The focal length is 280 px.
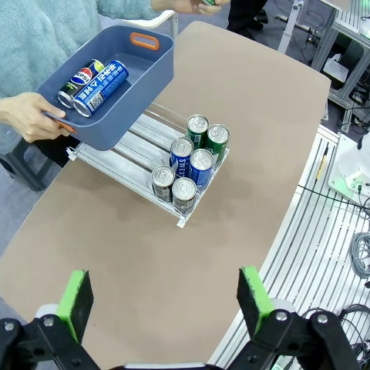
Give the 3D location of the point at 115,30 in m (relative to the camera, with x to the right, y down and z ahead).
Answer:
(-0.159, -0.370, 0.577)

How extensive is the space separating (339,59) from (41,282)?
2.351 meters

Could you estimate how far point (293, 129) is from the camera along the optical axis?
0.809 m

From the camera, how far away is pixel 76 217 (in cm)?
68.4

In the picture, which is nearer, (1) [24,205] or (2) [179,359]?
(2) [179,359]

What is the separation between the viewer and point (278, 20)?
7.958 feet

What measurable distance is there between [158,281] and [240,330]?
0.303 metres

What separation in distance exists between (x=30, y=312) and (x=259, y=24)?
2690mm

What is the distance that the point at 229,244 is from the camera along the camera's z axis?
67.2 centimetres

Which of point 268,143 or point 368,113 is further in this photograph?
point 368,113

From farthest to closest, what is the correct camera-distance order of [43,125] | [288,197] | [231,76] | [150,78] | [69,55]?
[231,76]
[288,197]
[69,55]
[150,78]
[43,125]

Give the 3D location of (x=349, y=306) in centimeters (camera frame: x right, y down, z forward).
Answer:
(53.9, 38.7, 72.7)

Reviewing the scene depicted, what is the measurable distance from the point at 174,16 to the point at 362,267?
1363 mm

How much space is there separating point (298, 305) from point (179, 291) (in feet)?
1.285

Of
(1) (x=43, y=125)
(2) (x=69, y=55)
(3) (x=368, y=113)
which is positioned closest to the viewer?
(1) (x=43, y=125)

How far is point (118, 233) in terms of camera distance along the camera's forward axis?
674 millimetres

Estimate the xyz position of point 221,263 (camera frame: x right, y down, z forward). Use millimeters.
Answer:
(89, 192, 654)

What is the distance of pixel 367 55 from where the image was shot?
54.60 inches

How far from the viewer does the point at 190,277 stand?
64.1 cm

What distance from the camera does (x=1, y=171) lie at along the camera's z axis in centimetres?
168.7

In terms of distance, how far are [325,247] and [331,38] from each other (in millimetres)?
1397

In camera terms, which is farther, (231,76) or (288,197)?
(231,76)

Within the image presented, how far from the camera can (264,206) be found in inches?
28.09
